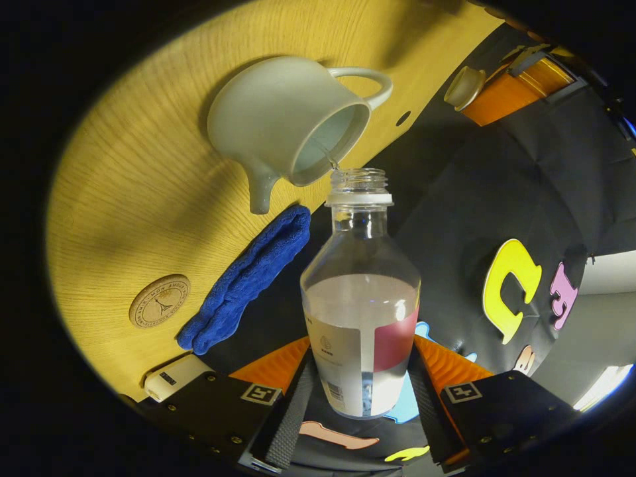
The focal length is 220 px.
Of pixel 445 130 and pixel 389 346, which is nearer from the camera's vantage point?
pixel 389 346

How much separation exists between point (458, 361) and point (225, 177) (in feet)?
0.71

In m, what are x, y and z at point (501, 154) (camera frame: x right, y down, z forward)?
(0.576, -0.329, 0.439)

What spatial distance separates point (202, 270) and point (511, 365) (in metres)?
0.95

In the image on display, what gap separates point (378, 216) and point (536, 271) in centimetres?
78.7

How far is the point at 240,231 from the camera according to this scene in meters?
0.26

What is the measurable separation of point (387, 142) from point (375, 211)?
498mm

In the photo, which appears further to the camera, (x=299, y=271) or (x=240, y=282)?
(x=299, y=271)

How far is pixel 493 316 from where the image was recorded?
385 millimetres

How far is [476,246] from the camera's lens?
1.415 ft

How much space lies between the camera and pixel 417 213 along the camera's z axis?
449mm

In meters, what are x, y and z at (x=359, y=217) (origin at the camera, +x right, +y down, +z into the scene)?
(0.018, -0.010, 0.089)

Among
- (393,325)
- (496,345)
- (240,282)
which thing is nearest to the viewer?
(393,325)

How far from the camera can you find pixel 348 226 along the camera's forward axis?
9.2 cm

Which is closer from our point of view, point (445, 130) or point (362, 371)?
point (362, 371)

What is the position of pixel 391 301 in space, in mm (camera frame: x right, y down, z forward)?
(28, 28, 76)

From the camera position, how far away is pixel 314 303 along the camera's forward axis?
0.09 metres

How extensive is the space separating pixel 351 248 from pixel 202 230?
0.522 feet

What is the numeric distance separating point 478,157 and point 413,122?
0.796 ft

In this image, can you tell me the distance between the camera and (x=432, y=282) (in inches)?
16.23

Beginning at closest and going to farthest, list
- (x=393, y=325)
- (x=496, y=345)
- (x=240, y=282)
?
(x=393, y=325) → (x=240, y=282) → (x=496, y=345)

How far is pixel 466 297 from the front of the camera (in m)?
0.40

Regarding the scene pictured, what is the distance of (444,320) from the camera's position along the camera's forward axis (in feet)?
1.29
